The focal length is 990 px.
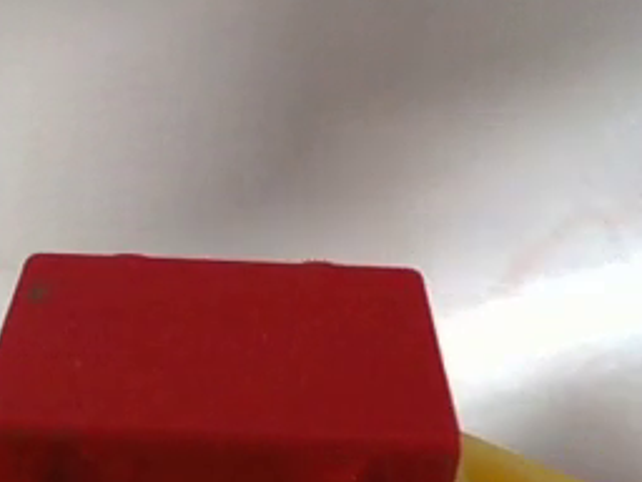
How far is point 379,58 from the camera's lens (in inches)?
5.14

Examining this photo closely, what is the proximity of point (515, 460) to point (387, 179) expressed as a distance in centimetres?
5.7

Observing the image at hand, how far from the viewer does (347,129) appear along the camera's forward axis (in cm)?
13.6

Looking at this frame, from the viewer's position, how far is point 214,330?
69 millimetres

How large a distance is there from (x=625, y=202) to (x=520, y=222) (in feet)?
0.044

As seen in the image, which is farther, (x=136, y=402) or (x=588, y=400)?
(x=588, y=400)

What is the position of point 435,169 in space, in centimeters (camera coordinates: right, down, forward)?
(1.5, -1.0, 13.6)

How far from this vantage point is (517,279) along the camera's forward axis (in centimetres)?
14.1

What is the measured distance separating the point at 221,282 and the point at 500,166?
0.070 meters

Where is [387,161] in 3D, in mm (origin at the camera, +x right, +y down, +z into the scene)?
(9, -11, 137)

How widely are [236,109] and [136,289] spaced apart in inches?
2.71

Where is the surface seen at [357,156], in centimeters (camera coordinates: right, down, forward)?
(0.5, -1.2, 13.7)

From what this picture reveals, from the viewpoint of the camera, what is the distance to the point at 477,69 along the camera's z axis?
5.07 inches

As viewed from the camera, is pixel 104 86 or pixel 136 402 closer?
pixel 136 402

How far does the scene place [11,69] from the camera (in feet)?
0.460

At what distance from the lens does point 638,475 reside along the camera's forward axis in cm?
15.2

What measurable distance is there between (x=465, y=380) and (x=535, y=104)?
0.043 meters

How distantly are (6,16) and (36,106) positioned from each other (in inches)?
0.56

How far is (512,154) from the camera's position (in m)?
0.133

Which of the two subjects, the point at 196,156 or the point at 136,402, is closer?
the point at 136,402

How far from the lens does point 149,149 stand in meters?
0.142
